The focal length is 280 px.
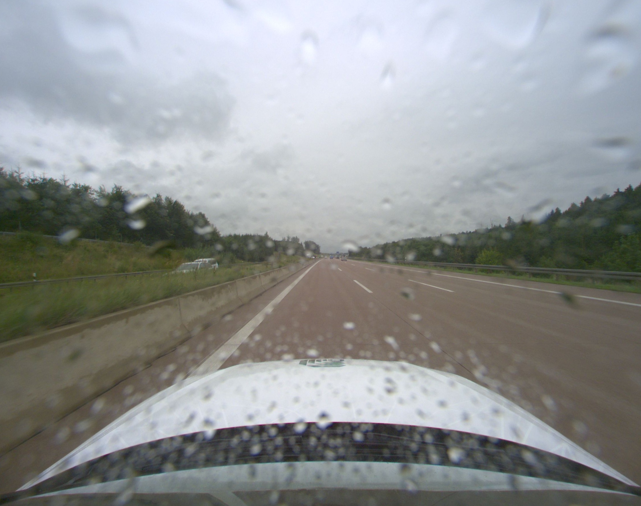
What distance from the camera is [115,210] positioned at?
5336 cm

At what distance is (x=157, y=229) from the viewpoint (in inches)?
2516

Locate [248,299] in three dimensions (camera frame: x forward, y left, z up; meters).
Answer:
(9.47, 2.49, -1.59)

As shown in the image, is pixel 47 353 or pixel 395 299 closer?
pixel 47 353

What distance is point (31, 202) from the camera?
38352 millimetres

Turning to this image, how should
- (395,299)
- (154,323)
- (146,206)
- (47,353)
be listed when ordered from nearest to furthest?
(47,353), (154,323), (395,299), (146,206)

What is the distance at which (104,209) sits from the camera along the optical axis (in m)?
52.7

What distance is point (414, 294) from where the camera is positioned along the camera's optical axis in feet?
35.2

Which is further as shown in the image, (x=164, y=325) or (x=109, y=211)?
(x=109, y=211)

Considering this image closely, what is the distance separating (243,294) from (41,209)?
48.8 metres

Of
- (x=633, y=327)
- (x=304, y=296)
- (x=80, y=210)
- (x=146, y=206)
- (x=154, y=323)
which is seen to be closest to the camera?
(x=154, y=323)

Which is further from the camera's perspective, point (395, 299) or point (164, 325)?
point (395, 299)

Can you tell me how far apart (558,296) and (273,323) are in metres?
10.3

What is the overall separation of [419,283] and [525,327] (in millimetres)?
9352

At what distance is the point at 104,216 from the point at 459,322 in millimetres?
63866

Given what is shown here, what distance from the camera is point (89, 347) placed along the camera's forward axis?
3176 mm

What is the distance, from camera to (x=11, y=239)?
93.6 feet

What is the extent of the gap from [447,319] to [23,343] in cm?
707

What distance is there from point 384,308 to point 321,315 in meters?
1.96

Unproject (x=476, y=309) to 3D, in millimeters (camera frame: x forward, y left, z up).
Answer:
(7701, -4343, -1571)

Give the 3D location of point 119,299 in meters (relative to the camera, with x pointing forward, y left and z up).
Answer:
(3.89, 2.86, -0.66)

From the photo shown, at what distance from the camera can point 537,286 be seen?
1292cm

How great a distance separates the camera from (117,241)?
170 feet
